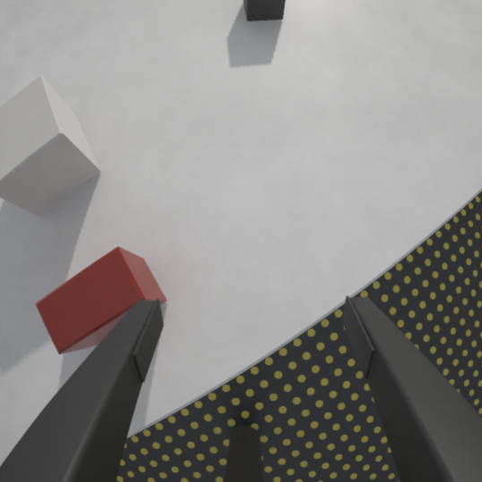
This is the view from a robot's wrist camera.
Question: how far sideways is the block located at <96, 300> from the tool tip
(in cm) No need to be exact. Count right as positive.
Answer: -8

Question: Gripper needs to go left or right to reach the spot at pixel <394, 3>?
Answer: right

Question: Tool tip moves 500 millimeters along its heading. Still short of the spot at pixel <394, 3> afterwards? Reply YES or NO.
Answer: NO

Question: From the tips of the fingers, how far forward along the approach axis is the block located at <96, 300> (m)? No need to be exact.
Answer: 0.03

